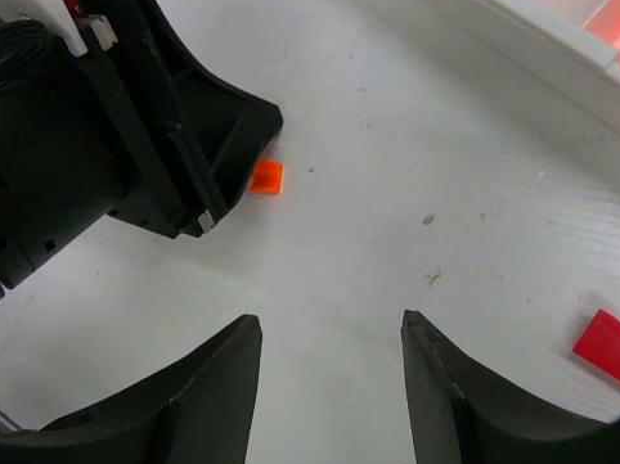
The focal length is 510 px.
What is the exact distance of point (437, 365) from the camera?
97 mm

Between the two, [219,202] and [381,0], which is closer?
[219,202]

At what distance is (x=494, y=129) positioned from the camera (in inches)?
8.88

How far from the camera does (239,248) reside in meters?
0.284

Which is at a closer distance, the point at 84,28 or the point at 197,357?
the point at 197,357

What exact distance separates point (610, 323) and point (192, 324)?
0.211m

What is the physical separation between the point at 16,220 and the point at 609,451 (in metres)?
0.177

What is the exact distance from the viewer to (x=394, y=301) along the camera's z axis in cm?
23.4

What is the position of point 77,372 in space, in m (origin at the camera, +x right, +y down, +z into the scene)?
(-0.147, 0.090, 0.329)

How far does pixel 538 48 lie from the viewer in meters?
0.183

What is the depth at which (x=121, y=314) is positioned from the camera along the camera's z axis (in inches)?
12.58

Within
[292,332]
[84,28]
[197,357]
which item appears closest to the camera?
[197,357]

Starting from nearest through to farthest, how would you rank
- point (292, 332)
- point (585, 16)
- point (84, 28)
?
point (84, 28) < point (585, 16) < point (292, 332)

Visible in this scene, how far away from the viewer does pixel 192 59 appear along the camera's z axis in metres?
0.202

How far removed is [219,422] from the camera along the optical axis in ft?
0.333

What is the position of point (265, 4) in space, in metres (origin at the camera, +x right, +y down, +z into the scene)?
(-0.025, -0.133, 0.307)

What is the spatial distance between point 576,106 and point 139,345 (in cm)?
26.5

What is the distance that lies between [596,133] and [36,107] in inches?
8.30

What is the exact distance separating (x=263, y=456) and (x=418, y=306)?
111 mm

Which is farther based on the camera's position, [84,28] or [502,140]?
[502,140]

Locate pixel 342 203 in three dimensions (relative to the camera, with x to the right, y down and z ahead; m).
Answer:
(0.017, -0.014, 0.257)

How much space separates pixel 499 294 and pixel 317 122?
13.1 cm

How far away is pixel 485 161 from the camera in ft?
0.737
